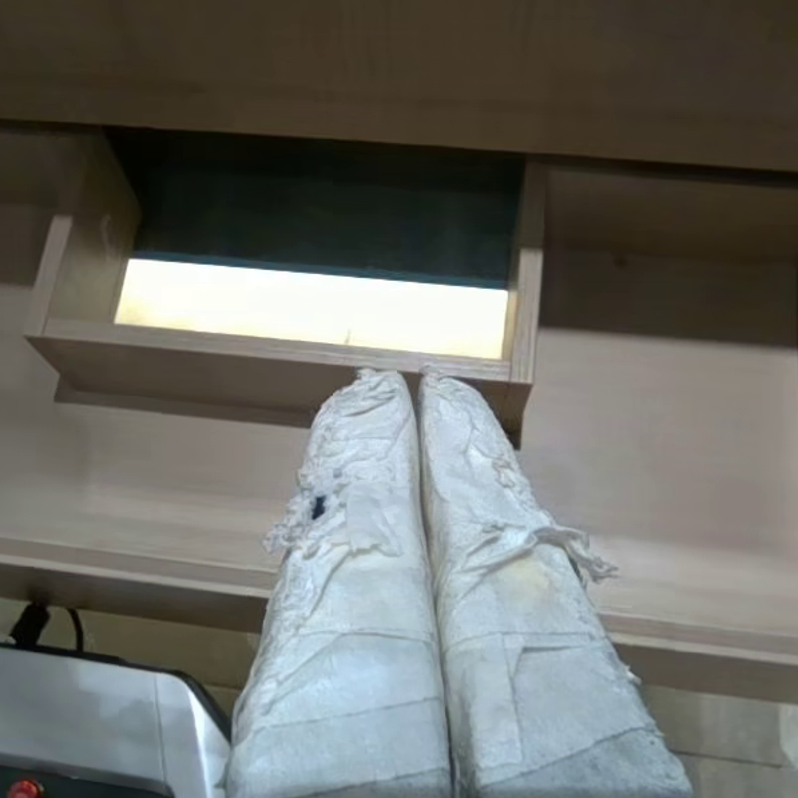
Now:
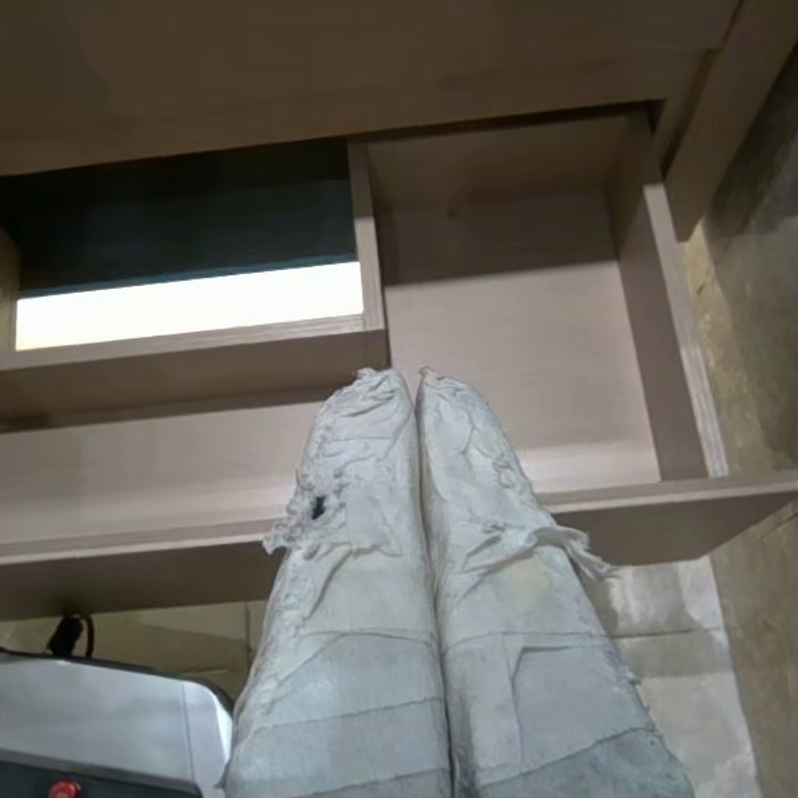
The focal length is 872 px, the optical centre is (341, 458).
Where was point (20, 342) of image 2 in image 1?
[124, 308]
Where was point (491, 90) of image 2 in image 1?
[716, 135]
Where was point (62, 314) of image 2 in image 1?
[174, 286]
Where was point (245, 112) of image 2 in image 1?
[429, 109]
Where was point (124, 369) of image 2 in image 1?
[233, 365]
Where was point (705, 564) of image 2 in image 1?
out of view
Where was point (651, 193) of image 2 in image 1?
out of view
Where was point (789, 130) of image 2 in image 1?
out of view
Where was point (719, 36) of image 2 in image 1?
out of view
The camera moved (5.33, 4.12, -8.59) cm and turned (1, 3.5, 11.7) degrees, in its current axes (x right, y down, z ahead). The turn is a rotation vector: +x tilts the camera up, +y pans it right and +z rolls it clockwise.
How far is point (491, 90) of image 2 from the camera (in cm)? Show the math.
Match in image 1: (716, 135)
Lens distortion: small
Corrected for the turn = (716, 135) rotated by (-1, -3.5, -11.7) degrees = (584, 97)
Shift in x = 584 - 491 = 93 px
Pixels from centre = 584 - 341 = 243 px
Depth = (focal length * move right - pixels from centre * move ahead) / shift = (872 * 5.33 - 243 * (-8.59)) / 93 = (4647.76 - (-2087.37)) / 93 = 6735.13 / 93 = 72.4 cm
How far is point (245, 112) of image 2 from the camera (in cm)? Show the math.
Match in image 1: (429, 109)
Lens distortion: small
Corrected for the turn = (429, 109) rotated by (-1, -3.5, -11.7) degrees = (305, 122)
Shift in x = 305 - 245 = 60 px
Pixels from centre = 305 - 341 = -36 px
Depth = (focal length * move right - pixels from centre * move ahead) / shift = (872 * 5.33 - (-36) * (-8.59)) / 60 = (4647.76 - 309.24) / 60 = 4338.52 / 60 = 72.3 cm
